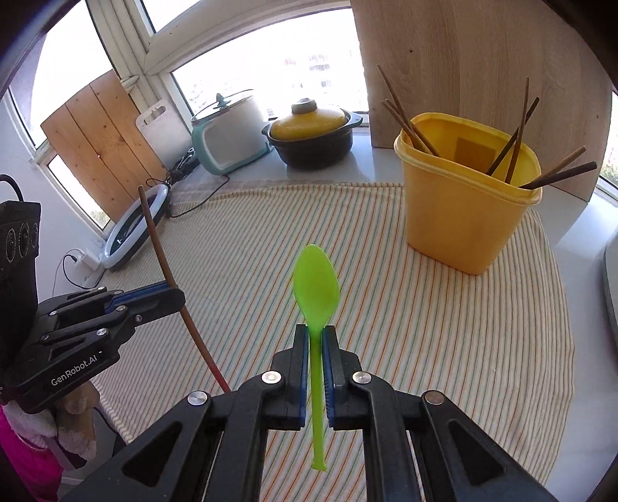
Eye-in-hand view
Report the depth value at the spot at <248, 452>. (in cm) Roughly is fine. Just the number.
5
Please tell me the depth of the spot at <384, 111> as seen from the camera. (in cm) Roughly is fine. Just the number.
35
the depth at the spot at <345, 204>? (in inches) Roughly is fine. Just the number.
13
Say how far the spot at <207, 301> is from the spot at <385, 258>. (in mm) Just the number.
227
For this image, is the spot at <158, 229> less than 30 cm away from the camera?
No.
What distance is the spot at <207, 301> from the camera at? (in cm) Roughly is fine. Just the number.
29
